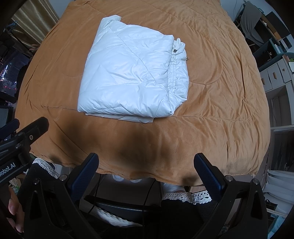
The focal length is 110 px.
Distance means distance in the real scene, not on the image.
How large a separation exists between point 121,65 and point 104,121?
17.7 centimetres

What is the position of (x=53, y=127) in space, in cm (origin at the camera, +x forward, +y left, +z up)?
(32.4, 34.5, -1.9)

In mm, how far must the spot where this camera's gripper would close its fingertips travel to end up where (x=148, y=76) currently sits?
201

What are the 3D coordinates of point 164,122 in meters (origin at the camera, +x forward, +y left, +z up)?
(0.343, -0.058, -0.002)

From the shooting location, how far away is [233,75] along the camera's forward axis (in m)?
0.381

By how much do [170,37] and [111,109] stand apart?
0.280 m

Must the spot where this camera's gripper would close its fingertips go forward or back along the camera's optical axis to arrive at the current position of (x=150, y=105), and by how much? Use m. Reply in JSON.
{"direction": "forward", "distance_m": 0.122}

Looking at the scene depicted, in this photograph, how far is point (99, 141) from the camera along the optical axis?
32.6 cm

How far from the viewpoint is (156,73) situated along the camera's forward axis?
26.3 cm

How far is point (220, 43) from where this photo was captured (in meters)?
0.400

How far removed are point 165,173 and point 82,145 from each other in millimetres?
274

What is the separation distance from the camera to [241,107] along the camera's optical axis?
0.365 meters

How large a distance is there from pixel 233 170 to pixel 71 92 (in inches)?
28.38

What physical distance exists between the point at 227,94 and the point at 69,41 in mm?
804

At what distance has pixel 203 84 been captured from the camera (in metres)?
0.370

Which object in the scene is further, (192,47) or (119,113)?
(192,47)

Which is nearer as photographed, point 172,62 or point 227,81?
point 172,62

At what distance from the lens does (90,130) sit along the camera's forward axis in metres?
0.331

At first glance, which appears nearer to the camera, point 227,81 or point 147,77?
point 147,77

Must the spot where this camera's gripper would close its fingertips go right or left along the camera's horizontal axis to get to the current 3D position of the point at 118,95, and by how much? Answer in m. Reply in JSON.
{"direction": "left", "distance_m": 0.064}

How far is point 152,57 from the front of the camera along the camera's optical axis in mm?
265

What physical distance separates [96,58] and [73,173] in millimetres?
315

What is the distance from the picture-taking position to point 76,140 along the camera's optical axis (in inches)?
12.69

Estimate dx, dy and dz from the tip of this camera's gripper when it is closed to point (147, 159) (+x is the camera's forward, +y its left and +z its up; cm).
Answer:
(19.3, -0.5, -7.5)

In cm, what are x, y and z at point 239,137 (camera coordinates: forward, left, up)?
(34.3, -38.6, -6.3)
